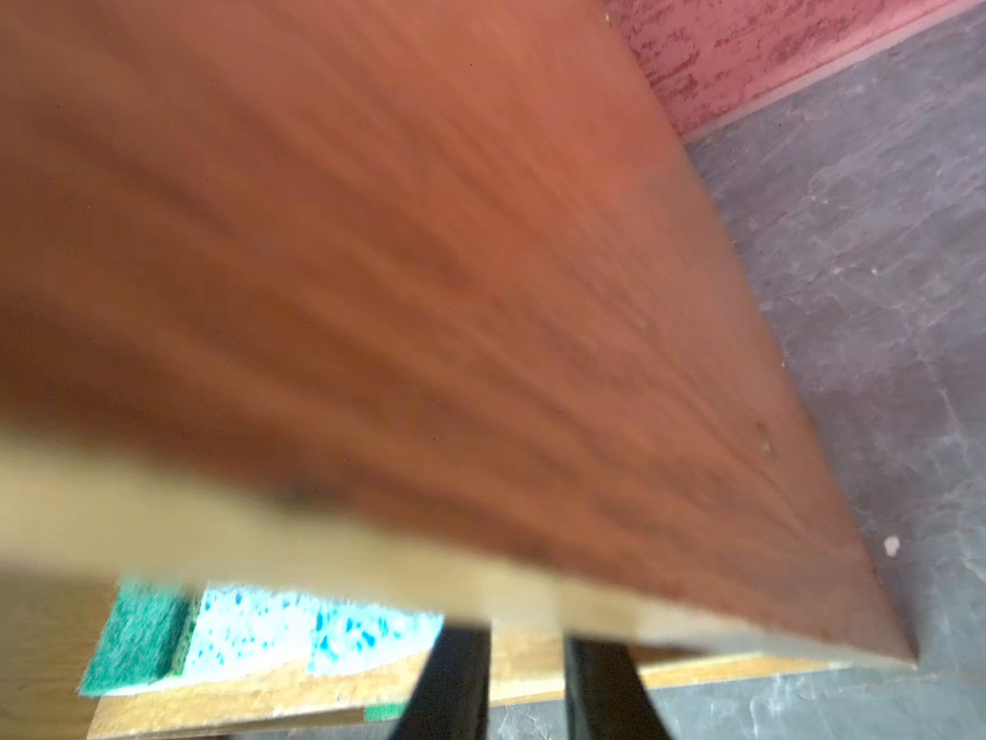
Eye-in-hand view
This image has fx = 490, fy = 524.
Is the green sponge located at [141, 652] left or right of the robot hand?
Left.
What is the projected distance from the fingertips to the green sponge located at [141, 652] along the approach direction? [cm]
Approx. 4.8 cm.
In camera terms, does the TCP go up or down to point at the green sponge located at [141, 652]?
Down.
